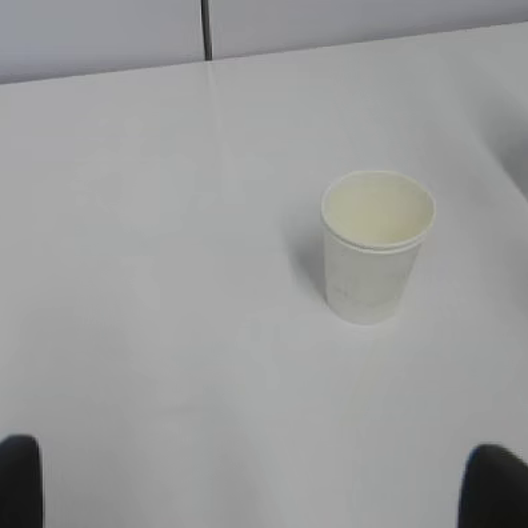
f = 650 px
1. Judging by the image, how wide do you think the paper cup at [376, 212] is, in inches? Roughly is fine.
2 in
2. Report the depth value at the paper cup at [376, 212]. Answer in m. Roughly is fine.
0.44 m
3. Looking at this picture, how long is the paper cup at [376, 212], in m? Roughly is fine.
0.10 m
